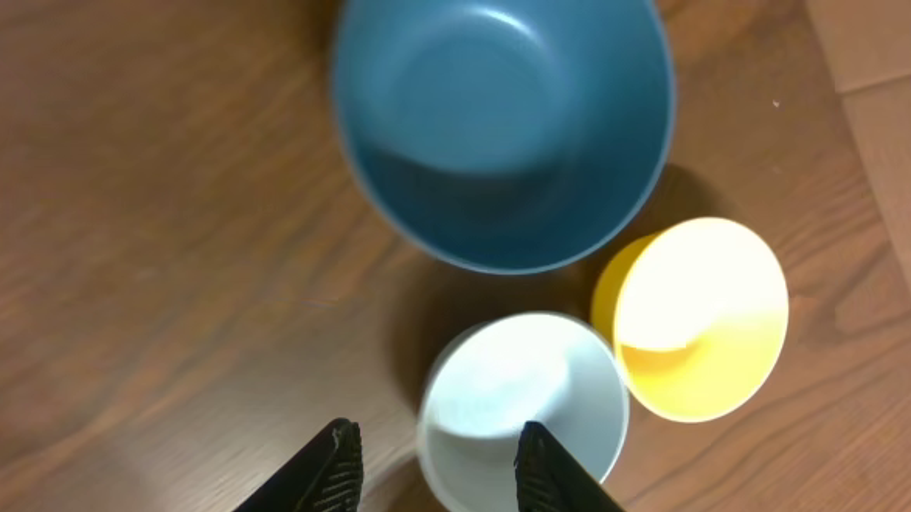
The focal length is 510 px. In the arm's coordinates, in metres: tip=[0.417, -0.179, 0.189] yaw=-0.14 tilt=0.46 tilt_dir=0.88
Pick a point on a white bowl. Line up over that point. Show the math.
White bowl: at (525, 370)
Spot straight below the gripper: (348, 325)
Error right in the image ≈ 0.108 m
Error up in the image ≈ -0.031 m
Image right, in the arm's axes = (cos(yaw), sin(yaw)) = (cos(-0.14), sin(-0.14)) = (0.990, -0.140)
Image up, in the arm's axes = (-sin(yaw), cos(yaw)) = (0.140, 0.990)
Move = error right · image right + error up · image up = 0.108 · (0.990, -0.140) + (-0.031) · (0.140, 0.990) = (0.103, -0.046) m
Target = tip + move = (0.417, -0.179) + (0.103, -0.046) = (0.520, -0.225) m
Distance to move = √(0.103² + (-0.046)²) = 0.113 m
Lined up before moving (within 0.02 m)? 0.113 ≥ 0.02, so no
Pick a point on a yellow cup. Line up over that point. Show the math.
Yellow cup: at (691, 300)
Spot straight below the gripper: (348, 325)
Error right in the image ≈ 0.225 m
Error up in the image ≈ 0.010 m
Image right, in the arm's axes = (cos(yaw), sin(yaw)) = (cos(-0.14), sin(-0.14)) = (0.990, -0.140)
Image up, in the arm's axes = (-sin(yaw), cos(yaw)) = (0.140, 0.990)
Move = error right · image right + error up · image up = 0.225 · (0.990, -0.140) + 0.010 · (0.140, 0.990) = (0.224, -0.022) m
Target = tip + move = (0.417, -0.179) + (0.224, -0.022) = (0.641, -0.201) m
Distance to move = √(0.224² + (-0.022)²) = 0.225 m
Lined up before moving (within 0.02 m)? 0.225 ≥ 0.02, so no
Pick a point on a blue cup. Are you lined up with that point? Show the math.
Blue cup: at (505, 95)
Spot straight below the gripper: (348, 325)
Error right in the image ≈ 0.090 m
Error up in the image ≈ 0.133 m
Image right, in the arm's axes = (cos(yaw), sin(yaw)) = (cos(-0.14), sin(-0.14)) = (0.990, -0.140)
Image up, in the arm's axes = (-sin(yaw), cos(yaw)) = (0.140, 0.990)
Move = error right · image right + error up · image up = 0.090 · (0.990, -0.140) + 0.133 · (0.140, 0.990) = (0.108, 0.119) m
Target = tip + move = (0.417, -0.179) + (0.108, 0.119) = (0.525, -0.060) m
Distance to move = √(0.108² + 0.119²) = 0.161 m
Lined up (within 0.02 m)? 0.161 ≥ 0.02, so no
